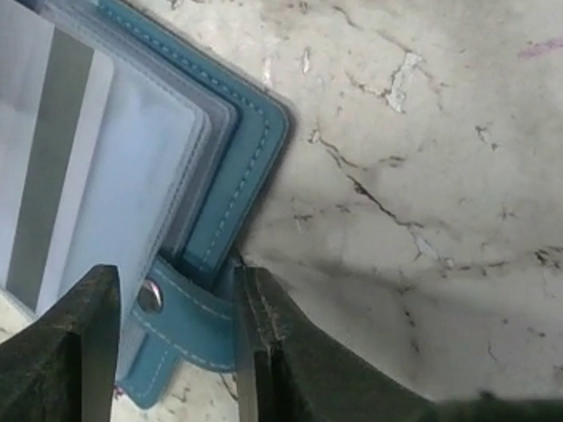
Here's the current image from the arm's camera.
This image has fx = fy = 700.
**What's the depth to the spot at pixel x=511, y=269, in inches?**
5.4 inches

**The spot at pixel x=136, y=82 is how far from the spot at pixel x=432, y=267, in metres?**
0.076 metres

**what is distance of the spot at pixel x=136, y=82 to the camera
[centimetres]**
15.5 centimetres

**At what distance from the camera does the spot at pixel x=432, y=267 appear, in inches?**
5.8 inches

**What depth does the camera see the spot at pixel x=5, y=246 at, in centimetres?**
19.4 centimetres

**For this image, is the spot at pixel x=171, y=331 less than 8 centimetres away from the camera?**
no

